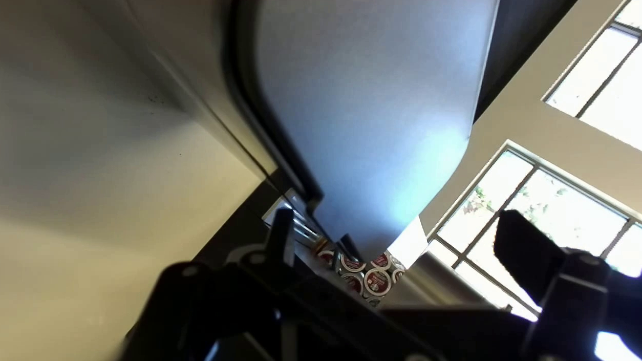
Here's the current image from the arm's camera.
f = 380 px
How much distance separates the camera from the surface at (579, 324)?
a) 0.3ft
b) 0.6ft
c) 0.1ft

a

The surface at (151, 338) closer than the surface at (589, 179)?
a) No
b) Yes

b

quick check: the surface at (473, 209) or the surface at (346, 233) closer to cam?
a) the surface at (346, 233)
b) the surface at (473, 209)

a

